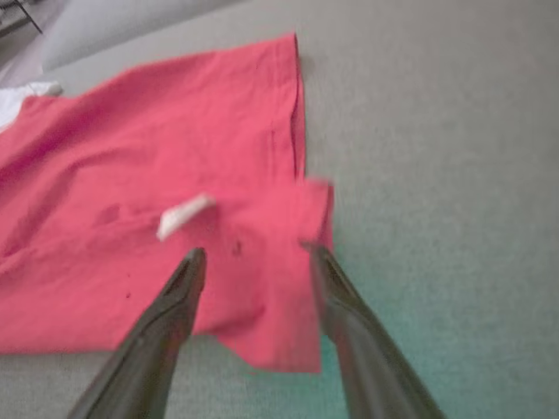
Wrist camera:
Query: Depth estimate for the spot at pixel (555,123), please. No need to be exact.
Result: 17 cm
Query: i need the depth for the spot at pixel (401,152)
No need to be exact.
Result: 18 cm
Query: I'm trying to figure out if the spot at pixel (195,89) or the spot at pixel (144,265) is closer to the camera. Which?
Result: the spot at pixel (144,265)
Query: Q: distance between the spot at pixel (555,123) and the spot at pixel (46,373)? No need to be exact.
Result: 33 cm
Query: Find the distance between the spot at pixel (207,124) and the camera. No need to be exact.
Result: 21 cm
Query: How far does the spot at pixel (46,373) lie from the point of view of this shot? No need to be exact.
Result: 15 cm
Query: Please report the distance between the lens and the spot at pixel (387,46). No need to be exact.
Result: 23 cm
